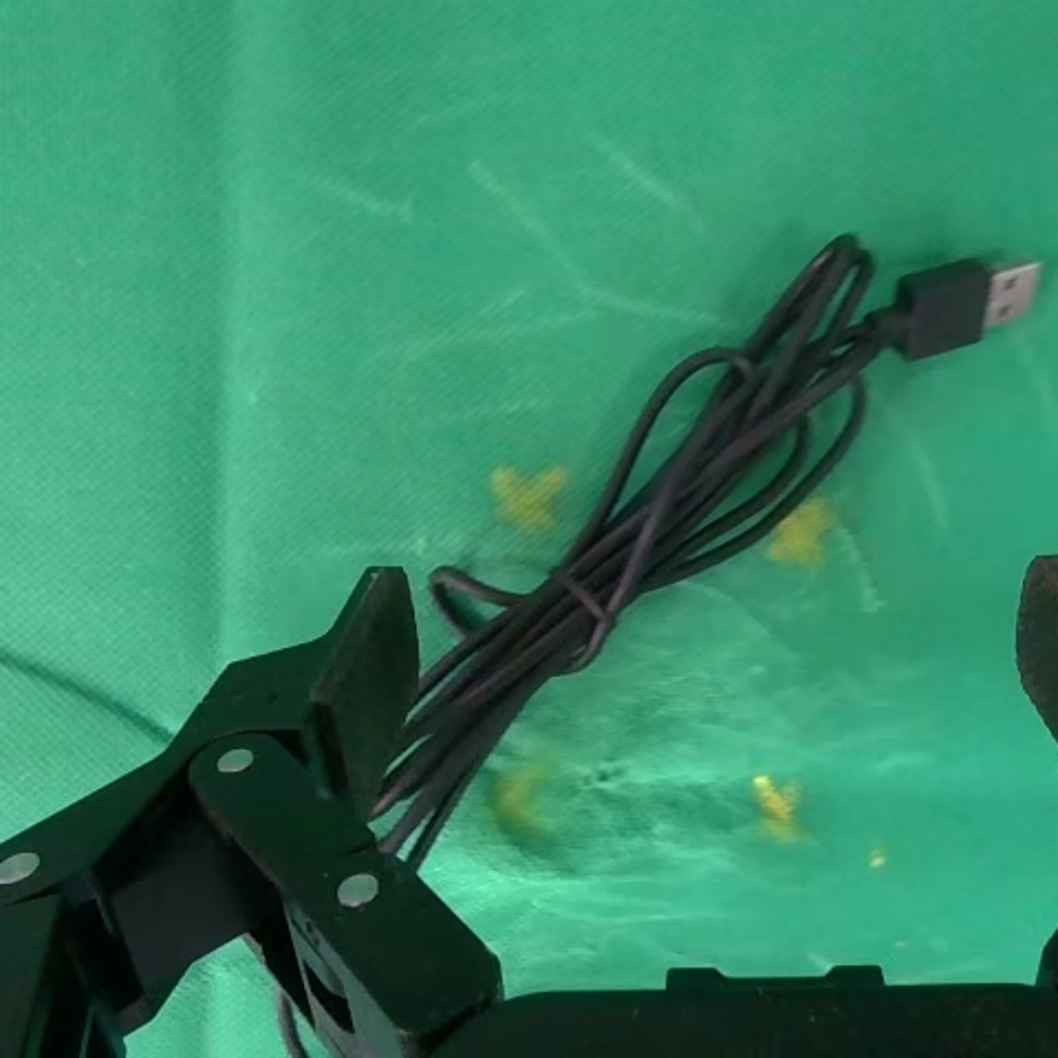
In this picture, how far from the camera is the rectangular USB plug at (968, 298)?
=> 183 millimeters from the camera.
